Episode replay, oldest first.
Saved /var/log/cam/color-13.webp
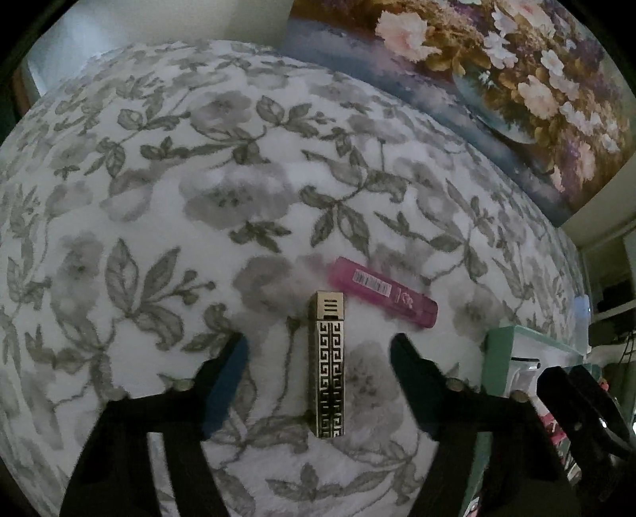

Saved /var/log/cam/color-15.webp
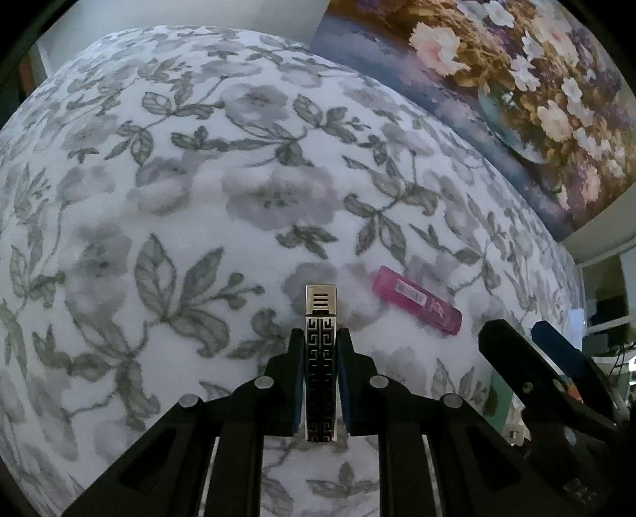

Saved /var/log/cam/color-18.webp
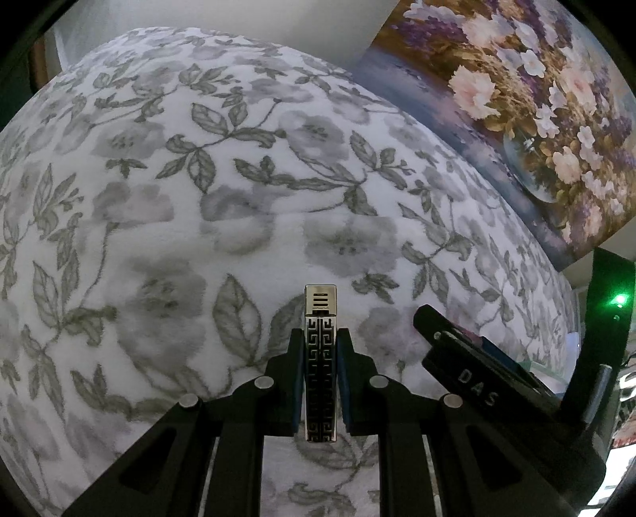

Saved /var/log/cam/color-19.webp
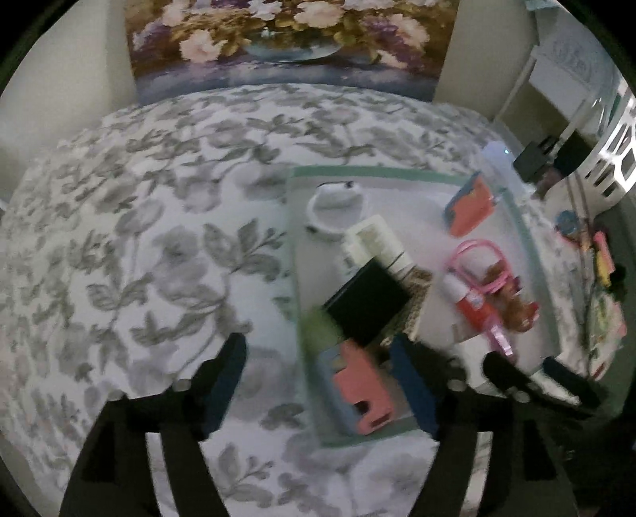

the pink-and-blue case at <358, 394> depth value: 152 millimetres
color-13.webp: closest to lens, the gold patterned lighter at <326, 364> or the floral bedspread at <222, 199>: the gold patterned lighter
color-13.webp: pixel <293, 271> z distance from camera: 150 millimetres
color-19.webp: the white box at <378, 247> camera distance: 188 millimetres
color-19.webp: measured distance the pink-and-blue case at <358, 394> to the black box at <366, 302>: 64 millimetres
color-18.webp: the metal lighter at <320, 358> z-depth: 110 millimetres
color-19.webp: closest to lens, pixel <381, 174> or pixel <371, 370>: pixel <371, 370>
